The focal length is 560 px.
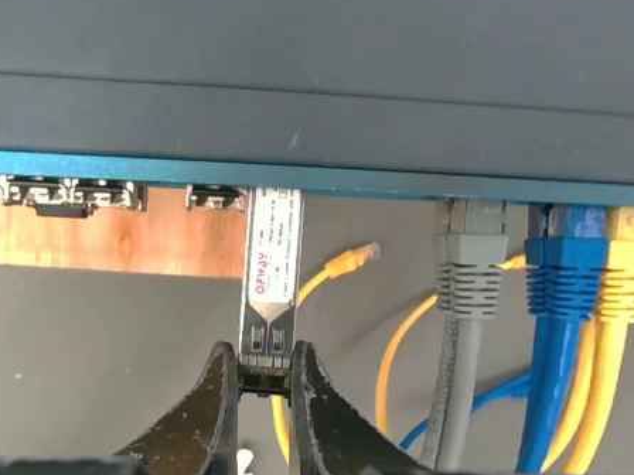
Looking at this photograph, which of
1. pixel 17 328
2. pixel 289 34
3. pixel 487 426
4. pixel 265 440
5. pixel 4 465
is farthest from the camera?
pixel 487 426

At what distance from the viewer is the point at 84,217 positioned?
143mm

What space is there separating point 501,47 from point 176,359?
337mm

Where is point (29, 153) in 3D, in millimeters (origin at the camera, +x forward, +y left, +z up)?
(115, 61, 18)

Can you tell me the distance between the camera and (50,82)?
0.115 m

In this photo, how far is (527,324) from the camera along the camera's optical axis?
0.438 metres

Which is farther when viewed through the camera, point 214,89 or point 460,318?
point 460,318

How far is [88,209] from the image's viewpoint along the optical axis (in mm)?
141

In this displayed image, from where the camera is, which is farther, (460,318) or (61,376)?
(61,376)

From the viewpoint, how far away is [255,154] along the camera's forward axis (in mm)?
122

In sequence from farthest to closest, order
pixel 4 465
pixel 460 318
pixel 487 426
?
1. pixel 487 426
2. pixel 460 318
3. pixel 4 465

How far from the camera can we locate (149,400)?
15.68 inches

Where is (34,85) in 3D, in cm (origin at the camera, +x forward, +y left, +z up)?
(11.4, 5.9, 3.2)

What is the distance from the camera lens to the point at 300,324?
16.37 inches

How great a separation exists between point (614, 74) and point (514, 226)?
1.046 ft

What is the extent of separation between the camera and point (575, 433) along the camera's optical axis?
173mm

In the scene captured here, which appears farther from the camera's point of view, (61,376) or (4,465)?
(61,376)

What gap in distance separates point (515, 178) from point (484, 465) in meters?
0.363

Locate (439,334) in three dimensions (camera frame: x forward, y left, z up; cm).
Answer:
(42.9, -9.4, -7.5)

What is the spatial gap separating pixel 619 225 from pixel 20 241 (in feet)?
1.231

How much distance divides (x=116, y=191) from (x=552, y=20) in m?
0.107

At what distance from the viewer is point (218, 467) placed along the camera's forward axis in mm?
68

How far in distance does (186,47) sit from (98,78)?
20 millimetres
